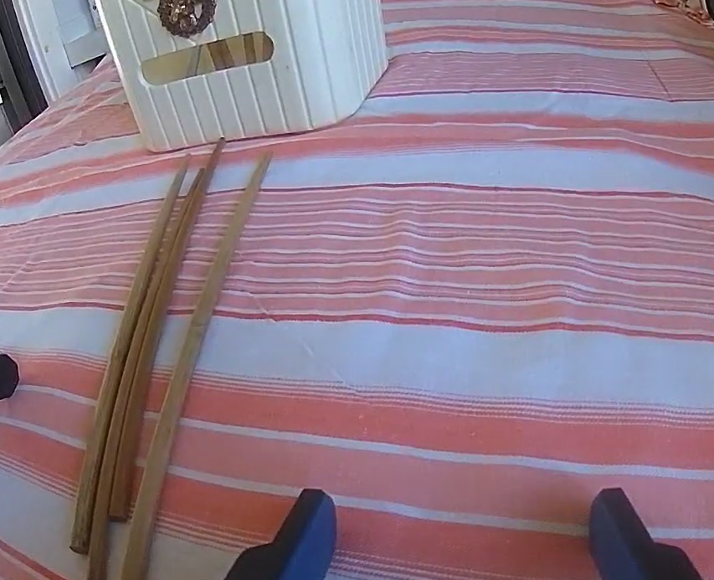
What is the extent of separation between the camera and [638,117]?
0.799ft

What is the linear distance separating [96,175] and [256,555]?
1.084 feet

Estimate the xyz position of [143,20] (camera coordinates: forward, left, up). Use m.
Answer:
(0.264, 0.136, 0.165)

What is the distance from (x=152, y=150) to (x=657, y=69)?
1.158ft

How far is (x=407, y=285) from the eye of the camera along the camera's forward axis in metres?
0.180

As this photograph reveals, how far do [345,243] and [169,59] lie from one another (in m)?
0.185

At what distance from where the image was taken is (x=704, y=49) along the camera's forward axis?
0.331 m

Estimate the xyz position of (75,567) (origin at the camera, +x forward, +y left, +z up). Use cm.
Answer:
(12.4, 9.2, -7.9)

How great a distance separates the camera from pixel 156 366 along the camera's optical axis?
0.584 ft

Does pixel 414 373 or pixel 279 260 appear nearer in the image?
pixel 414 373

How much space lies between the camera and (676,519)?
0.099 meters

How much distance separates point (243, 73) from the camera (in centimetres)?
27.8

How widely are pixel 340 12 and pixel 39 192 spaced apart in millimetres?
269

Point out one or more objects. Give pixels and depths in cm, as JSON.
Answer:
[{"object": "pink-and-white striped cloth", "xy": [553, 284], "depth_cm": 16.5}, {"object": "white ribbed utensil holder", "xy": [252, 42], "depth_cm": 26.3}]

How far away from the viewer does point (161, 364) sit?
0.178m

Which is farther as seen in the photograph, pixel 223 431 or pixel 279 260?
pixel 279 260

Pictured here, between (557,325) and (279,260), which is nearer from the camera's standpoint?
(557,325)

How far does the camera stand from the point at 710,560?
8.8cm
